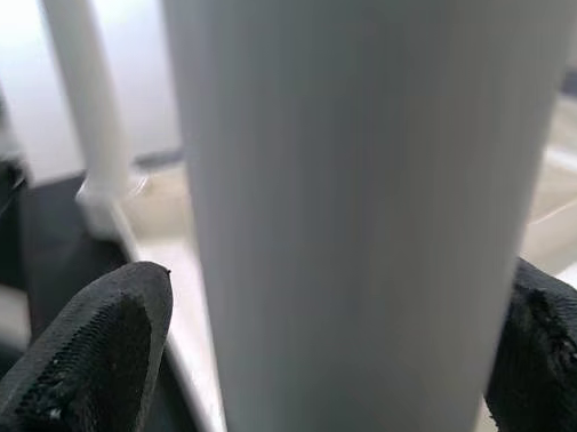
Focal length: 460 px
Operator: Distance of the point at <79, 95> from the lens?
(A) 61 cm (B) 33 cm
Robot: B
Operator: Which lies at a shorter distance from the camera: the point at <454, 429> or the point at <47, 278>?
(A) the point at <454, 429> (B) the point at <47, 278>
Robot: A
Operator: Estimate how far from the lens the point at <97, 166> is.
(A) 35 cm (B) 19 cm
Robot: A
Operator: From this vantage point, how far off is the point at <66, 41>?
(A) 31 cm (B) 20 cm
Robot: A
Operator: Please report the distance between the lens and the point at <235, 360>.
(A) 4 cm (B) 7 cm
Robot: B
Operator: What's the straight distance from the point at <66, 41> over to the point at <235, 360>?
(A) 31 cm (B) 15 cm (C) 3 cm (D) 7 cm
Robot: A
